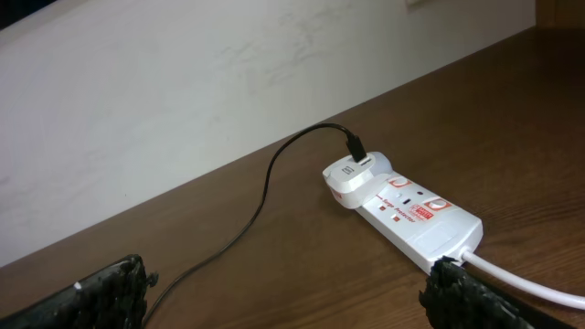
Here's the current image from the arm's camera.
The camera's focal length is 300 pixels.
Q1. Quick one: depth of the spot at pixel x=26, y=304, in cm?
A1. Approx. 49.7 centimeters.

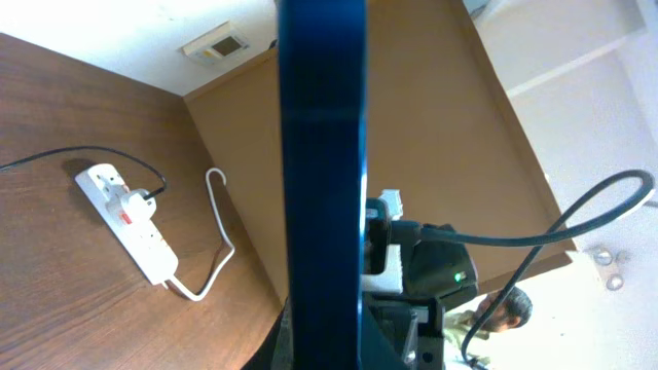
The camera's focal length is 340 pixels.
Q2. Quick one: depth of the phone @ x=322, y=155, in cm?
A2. Approx. 5.1 centimeters.

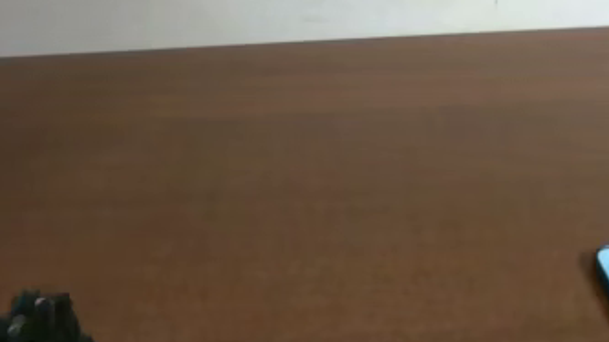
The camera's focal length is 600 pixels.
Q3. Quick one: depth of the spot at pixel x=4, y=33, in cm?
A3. Approx. 64.3 centimeters.

